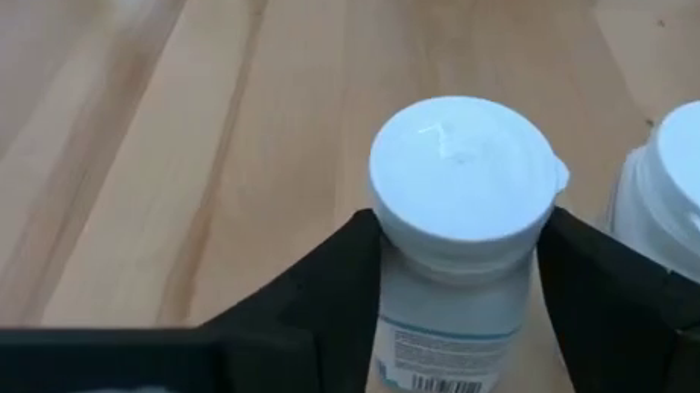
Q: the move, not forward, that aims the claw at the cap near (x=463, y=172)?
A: right by 1 millimetre; up by 15 millimetres
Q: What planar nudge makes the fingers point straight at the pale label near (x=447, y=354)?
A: left by 1 millimetre; down by 32 millimetres
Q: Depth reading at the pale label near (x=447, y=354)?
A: 116 millimetres
